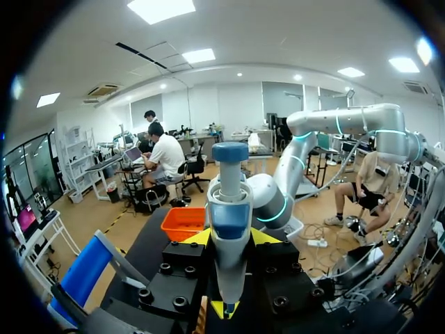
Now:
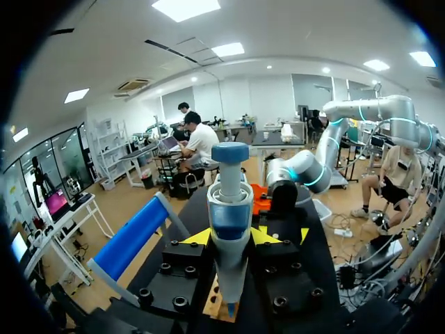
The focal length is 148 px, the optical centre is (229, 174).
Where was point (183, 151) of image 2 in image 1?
[146, 164]
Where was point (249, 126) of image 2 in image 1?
[216, 136]
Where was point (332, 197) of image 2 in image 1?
[303, 206]
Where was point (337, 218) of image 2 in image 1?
[310, 229]
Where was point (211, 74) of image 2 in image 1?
[180, 80]
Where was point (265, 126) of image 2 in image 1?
[232, 136]
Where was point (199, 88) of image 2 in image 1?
[168, 96]
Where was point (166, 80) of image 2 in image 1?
[135, 86]
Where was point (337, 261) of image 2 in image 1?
[314, 274]
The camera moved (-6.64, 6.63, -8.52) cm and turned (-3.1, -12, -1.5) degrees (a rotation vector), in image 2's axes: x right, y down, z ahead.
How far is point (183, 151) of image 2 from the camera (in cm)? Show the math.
Match in image 1: (146, 164)
Lens distortion: too large to triangulate
Depth ~ 203.8 cm
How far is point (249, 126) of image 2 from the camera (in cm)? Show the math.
Match in image 1: (216, 136)
Lens distortion: small
Corrected for the turn = (216, 136) rotated by (3.1, 12, 1.5) degrees = (248, 127)
Parallax in x = 248 - 249 = -1 px, too small to triangulate
Depth ~ 383.1 cm
